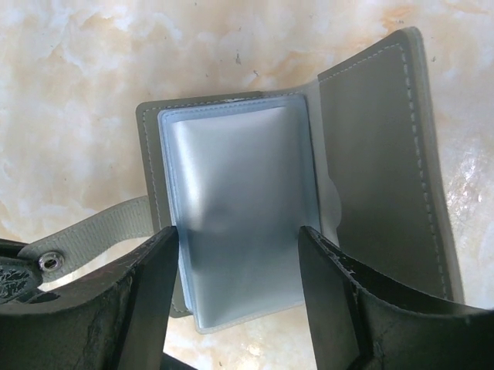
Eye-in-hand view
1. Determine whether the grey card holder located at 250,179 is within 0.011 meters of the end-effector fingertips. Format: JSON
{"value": false}
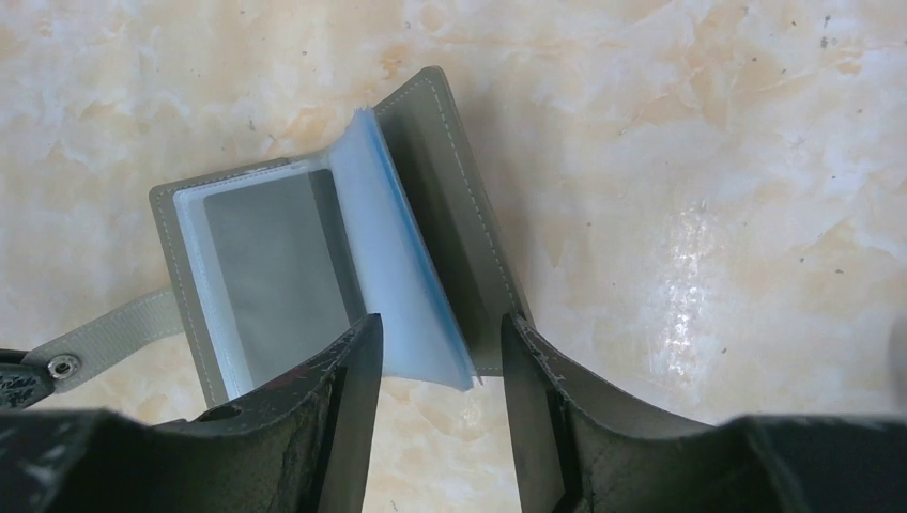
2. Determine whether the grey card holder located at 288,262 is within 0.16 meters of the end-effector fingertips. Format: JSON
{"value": true}
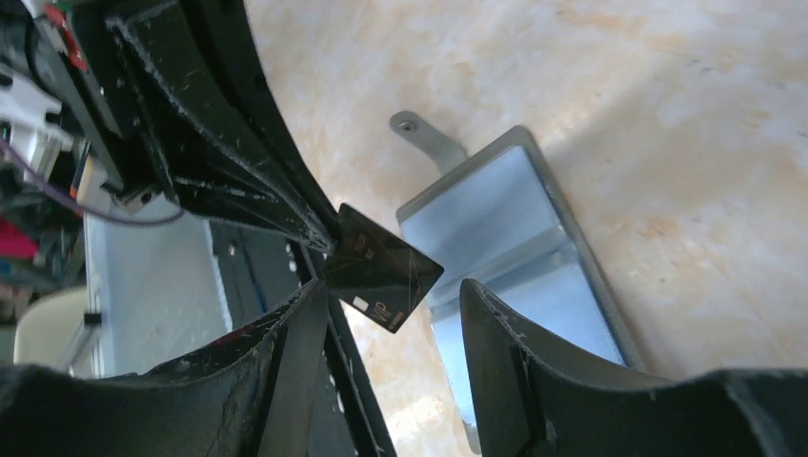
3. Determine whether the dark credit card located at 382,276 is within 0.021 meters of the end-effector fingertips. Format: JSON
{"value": false}
